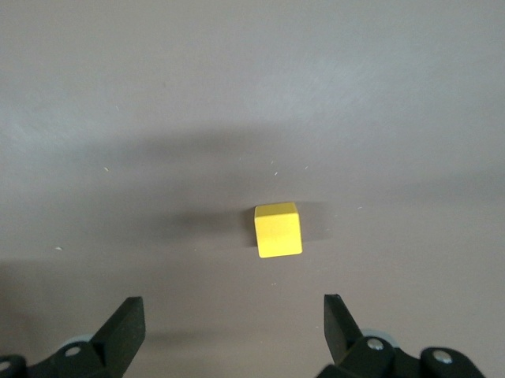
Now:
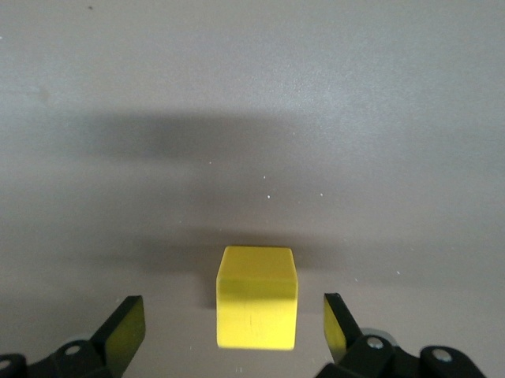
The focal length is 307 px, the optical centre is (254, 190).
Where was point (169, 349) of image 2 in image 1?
[229, 276]
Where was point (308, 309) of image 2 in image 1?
[311, 238]
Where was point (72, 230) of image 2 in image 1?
[165, 209]
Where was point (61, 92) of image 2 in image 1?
[152, 131]
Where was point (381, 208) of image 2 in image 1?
[343, 169]
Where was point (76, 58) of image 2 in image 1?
[159, 111]
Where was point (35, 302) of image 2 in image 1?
[146, 257]
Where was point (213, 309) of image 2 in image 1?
[253, 246]
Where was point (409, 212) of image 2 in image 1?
[359, 169]
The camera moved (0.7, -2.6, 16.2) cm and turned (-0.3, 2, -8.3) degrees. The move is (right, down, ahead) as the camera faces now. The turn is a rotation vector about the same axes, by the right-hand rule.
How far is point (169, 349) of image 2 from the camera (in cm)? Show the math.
Match in image 1: (229, 276)
Lens distortion: small
Corrected for the turn = (229, 276) rotated by (0.3, -2, 8.3) degrees = (206, 269)
Parallax in y = 269 - 349 = -80 px
Pixels from centre = 269 - 190 = 79 px
Depth = (focal length × move down - pixels from centre × move ahead) / parallax = (307 × (-2.6) - 79 × 16.2) / (-80) = (-798.2 - 1279.8) / (-80) = -2078 / (-80) = 26.0 cm
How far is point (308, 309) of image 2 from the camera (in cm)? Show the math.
Match in image 1: (311, 238)
Lens distortion: small
Corrected for the turn = (311, 238) rotated by (0.3, -2, 8.3) degrees = (293, 243)
Parallax in y = 243 - 309 = -66 px
Pixels from centre = 243 - 190 = 53 px
Depth = (focal length × move down - pixels from centre × move ahead) / parallax = (307 × (-2.6) - 53 × 16.2) / (-66) = (-798.2 - 858.6) / (-66) = -1656.8 / (-66) = 25.1 cm
